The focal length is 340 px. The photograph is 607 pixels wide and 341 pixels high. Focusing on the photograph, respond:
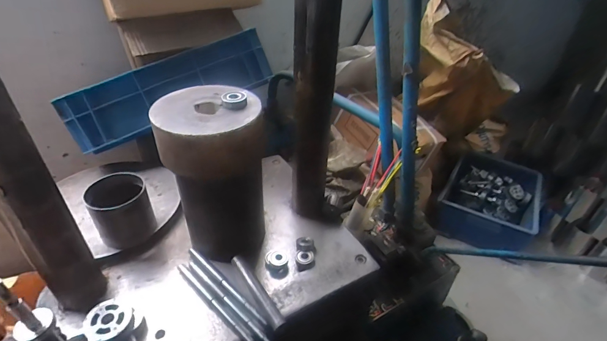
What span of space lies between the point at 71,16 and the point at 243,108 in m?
0.592

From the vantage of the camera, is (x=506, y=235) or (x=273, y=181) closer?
(x=273, y=181)

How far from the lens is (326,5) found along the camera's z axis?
1.470 feet

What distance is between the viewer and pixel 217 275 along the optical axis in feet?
1.744

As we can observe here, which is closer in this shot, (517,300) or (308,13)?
(308,13)

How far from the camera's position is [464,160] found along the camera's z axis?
1.238m

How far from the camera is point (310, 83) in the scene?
0.502 m

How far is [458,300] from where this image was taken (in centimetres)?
102.4

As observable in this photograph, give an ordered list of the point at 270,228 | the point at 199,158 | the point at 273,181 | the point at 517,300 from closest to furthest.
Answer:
the point at 199,158
the point at 270,228
the point at 273,181
the point at 517,300

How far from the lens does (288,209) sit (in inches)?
26.03

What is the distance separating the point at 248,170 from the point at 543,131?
44.45 inches

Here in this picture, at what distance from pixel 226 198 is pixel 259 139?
4.18 inches

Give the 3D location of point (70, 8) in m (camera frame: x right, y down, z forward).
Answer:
(-0.520, -0.362, 0.762)

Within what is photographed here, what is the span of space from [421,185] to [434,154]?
0.122 m

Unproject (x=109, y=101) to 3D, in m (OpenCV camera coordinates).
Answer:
(-0.377, -0.135, 0.663)

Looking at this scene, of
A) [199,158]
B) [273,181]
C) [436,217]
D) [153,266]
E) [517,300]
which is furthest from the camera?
[436,217]

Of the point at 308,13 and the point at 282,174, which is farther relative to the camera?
the point at 282,174

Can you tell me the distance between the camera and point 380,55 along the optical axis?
59.7 centimetres

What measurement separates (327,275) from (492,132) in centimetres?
110.0

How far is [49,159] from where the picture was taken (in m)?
0.917

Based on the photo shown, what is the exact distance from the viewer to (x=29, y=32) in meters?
0.756

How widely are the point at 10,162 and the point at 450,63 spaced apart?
3.247ft

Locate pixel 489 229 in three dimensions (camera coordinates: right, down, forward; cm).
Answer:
(59.7, 19.0, 109.6)
